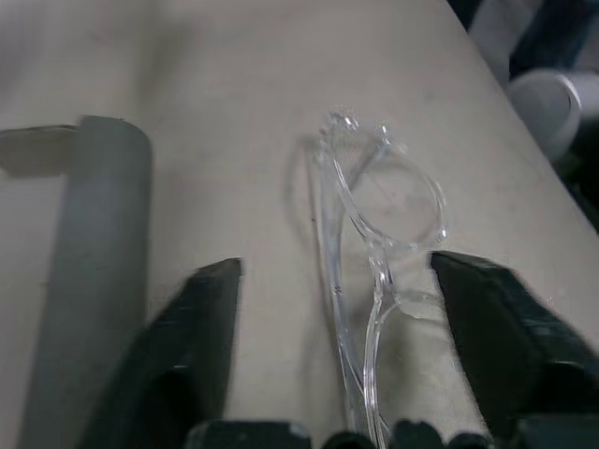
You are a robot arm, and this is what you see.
Q1. In this picture, how far from the camera is pixel (42,196)? I need it in mm. Number only.
A1. 135

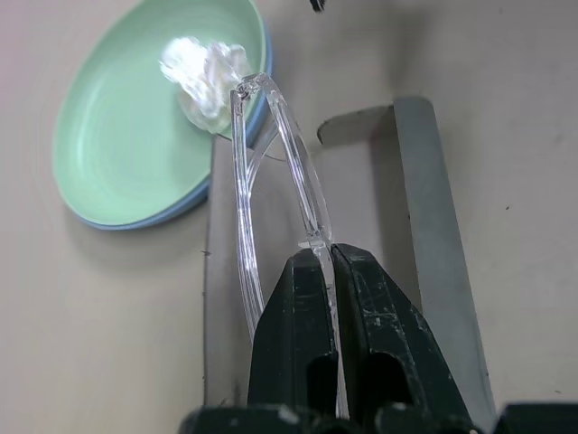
Q2. In this picture, how far from the camera is pixel (80,352)? I need it in mm. Number only.
A2. 230

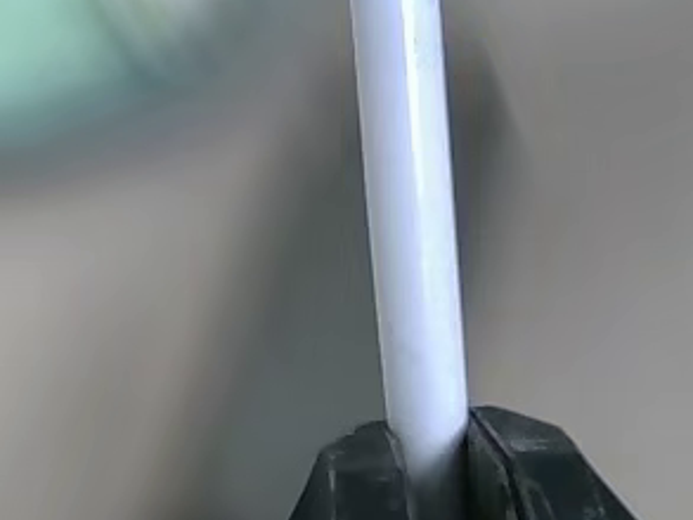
Q3. In this picture, how far from the camera is pixel (273,391)? I need it in mm. Number only.
A3. 228

